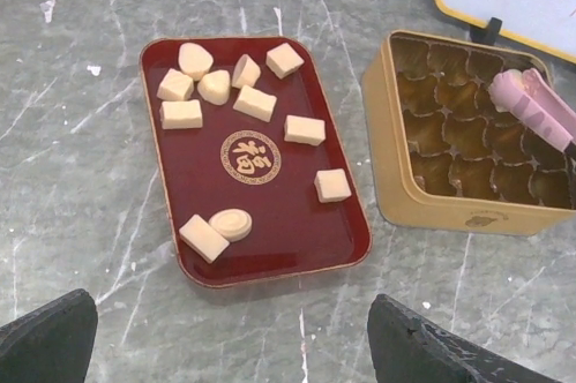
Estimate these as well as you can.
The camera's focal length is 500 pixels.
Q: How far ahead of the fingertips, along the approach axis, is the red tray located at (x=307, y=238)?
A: approximately 0.196 metres
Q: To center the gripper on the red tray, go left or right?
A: right
